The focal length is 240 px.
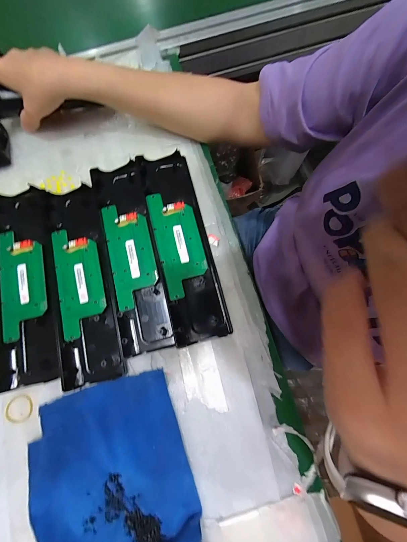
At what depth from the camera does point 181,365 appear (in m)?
0.28

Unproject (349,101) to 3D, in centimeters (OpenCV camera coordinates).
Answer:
(13.7, -15.9, 22.2)

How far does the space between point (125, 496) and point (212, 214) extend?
333mm

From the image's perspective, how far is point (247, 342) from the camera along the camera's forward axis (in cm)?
28.0

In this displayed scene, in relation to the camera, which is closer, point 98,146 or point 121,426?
point 121,426

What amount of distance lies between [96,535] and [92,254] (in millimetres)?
297

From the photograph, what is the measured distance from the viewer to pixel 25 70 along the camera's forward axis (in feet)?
0.91

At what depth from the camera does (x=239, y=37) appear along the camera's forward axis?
0.40m

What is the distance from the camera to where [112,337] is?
285mm

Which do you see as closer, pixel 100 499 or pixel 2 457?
pixel 100 499

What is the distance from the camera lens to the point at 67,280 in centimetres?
29.2

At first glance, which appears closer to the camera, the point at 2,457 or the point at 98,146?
the point at 2,457

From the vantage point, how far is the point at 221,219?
0.32 metres

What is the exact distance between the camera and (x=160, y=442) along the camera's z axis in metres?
0.26

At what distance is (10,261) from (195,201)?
0.815 ft

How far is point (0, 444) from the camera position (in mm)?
273

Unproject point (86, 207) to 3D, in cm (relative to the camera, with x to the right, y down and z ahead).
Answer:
(-16.0, -8.7, 32.3)

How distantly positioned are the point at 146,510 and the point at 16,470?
0.16 meters

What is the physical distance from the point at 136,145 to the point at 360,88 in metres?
0.27

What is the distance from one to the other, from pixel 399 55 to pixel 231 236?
8.34 inches

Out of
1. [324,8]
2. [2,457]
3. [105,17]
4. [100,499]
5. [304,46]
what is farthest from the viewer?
[105,17]

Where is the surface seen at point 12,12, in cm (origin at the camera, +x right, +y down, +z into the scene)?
(-58.4, -79.4, 72.4)

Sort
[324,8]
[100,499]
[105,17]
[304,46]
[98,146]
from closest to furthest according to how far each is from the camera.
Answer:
[100,499] → [98,146] → [324,8] → [304,46] → [105,17]
